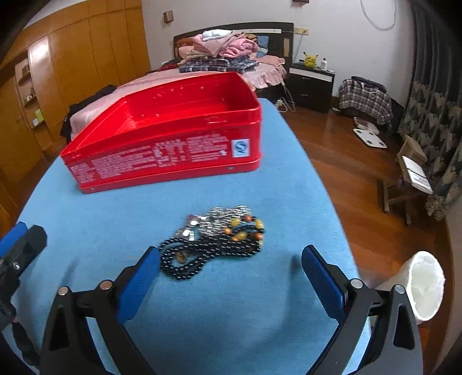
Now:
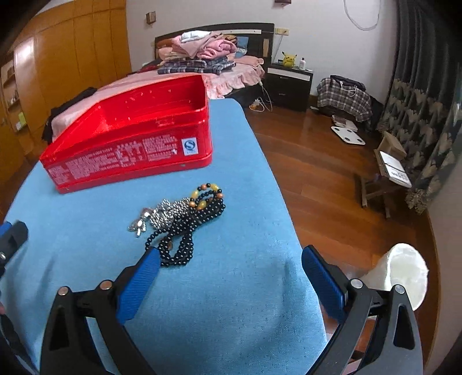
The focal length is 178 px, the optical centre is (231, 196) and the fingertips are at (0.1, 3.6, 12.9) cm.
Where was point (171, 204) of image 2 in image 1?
[224, 212]
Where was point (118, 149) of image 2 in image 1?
[157, 147]
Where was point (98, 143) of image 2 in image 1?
[131, 140]
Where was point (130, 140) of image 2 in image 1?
[171, 137]
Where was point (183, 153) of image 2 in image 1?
[232, 155]
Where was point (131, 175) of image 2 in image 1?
[171, 176]
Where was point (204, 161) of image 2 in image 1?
[253, 165]
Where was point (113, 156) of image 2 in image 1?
[151, 155]
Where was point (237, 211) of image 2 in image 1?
[293, 220]
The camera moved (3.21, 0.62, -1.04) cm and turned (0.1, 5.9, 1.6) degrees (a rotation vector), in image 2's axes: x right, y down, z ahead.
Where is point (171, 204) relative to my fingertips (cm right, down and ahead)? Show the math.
Same point in image 1: (224, 212)
Lens distortion: too large to triangulate
Estimated depth ≈ 14.8 cm
Right of the camera ≈ -5.2 cm
Down from the camera ≈ 0.6 cm
From the fingertips = (right, down, depth) - fingertips = (-5.2, 0.6, 14.8) - (0.1, 3.6, 12.9) = (-5.3, -3.0, 1.9) cm
Between the fingers? no
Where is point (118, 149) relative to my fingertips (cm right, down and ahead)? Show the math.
Same point in image 1: (157, 147)
Lens distortion: too large to triangulate
Estimated depth ≈ 15.1 cm
Right of the camera ≈ -11.5 cm
Down from the camera ≈ -4.9 cm
From the fingertips = (right, down, depth) - fingertips = (-11.5, -4.9, 15.1) - (0.1, 3.6, 12.9) = (-11.6, -8.5, 2.2) cm
Between the fingers? no
